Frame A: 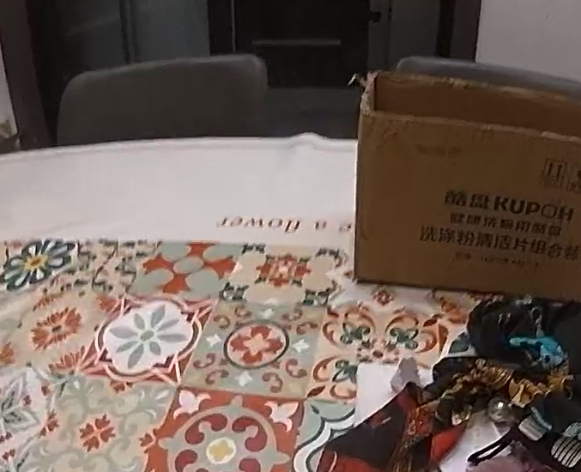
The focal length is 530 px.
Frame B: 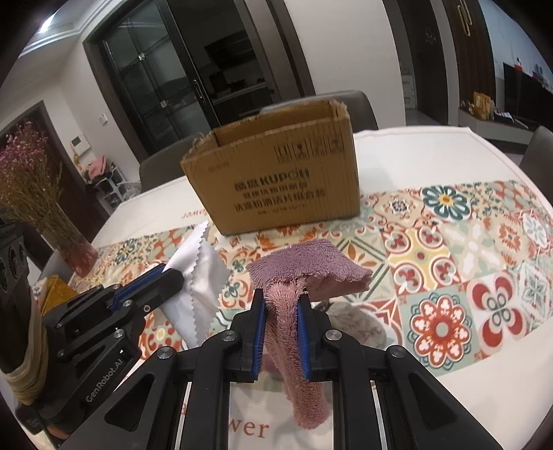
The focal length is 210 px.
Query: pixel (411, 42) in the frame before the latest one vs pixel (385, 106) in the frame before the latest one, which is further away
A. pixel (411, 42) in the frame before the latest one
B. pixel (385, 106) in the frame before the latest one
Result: A
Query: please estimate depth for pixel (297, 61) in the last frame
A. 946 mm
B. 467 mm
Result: A
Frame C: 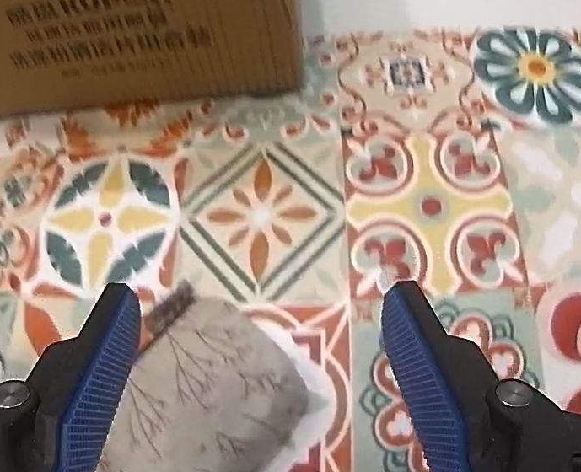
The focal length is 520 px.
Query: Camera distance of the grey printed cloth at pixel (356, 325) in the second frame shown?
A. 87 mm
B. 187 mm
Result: B
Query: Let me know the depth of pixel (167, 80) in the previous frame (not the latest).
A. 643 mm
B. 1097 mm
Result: B
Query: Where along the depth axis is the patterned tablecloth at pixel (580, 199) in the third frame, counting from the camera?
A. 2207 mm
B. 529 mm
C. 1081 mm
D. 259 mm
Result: D
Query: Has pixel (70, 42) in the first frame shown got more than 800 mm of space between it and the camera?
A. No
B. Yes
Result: B
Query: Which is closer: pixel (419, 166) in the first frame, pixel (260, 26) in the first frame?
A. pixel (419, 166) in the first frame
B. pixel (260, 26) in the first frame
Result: A
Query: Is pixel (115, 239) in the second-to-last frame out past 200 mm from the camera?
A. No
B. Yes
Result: B
